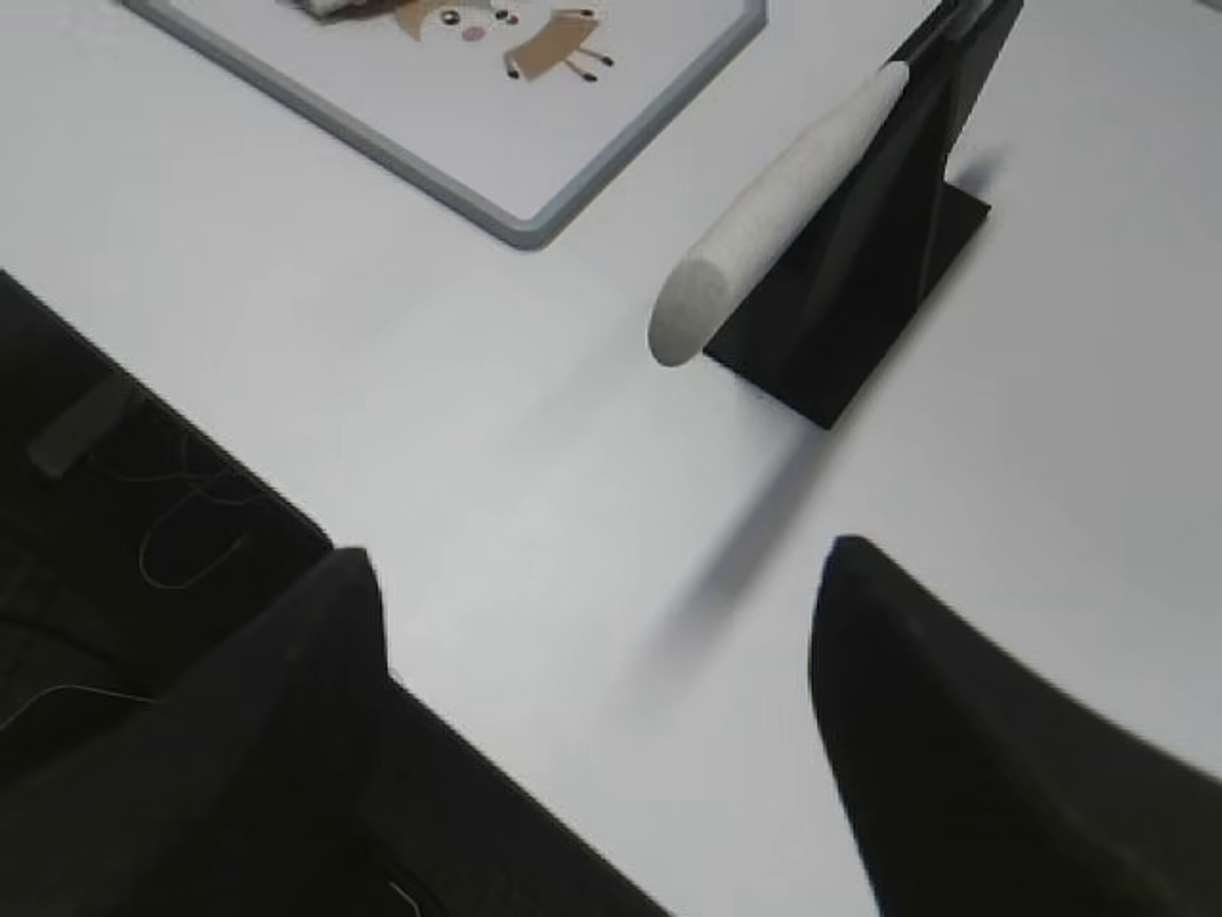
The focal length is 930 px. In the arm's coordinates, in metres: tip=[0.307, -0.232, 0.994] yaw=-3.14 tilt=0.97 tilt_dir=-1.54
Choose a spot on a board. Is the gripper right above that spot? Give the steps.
Board: pixel (506, 106)
Where the gripper would land: (623, 850)
Gap right in the picture ~ -0.049 m
Gap up in the picture ~ 0.335 m
Picture right, in the arm's axes = (cos(yaw), sin(yaw)) = (cos(-3.14), sin(-3.14)) = (-1.000, -0.002)
Picture up, in the arm's axes = (-sin(yaw), cos(yaw)) = (0.002, -1.000)
Move = gap right * picture right + gap up * picture up = -0.049 * (-1.000, -0.002) + 0.335 * (0.002, -1.000) = (0.050, -0.335) m
Goal = tip + move = (0.307, -0.232) + (0.050, -0.335) = (0.357, -0.567) m
Distance to move = sqrt(0.050**2 + (-0.335)**2) = 0.339 m
Lined up (within 0.02 m)? 0.339 >= 0.02, so no
